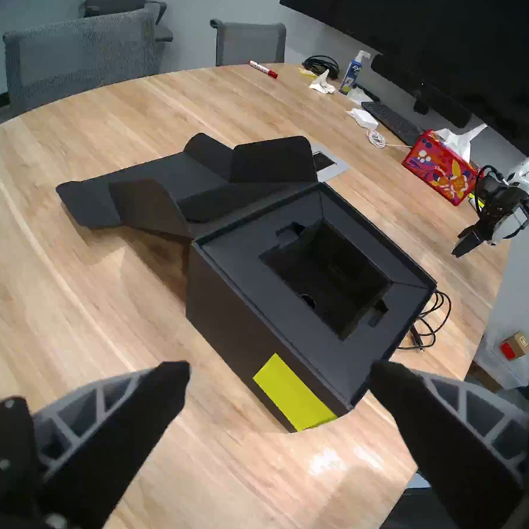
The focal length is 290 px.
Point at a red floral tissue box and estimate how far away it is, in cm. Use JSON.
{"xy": [430, 159], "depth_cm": 84.4}
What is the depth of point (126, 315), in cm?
36.4
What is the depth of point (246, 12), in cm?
136.5
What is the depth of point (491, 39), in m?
0.77
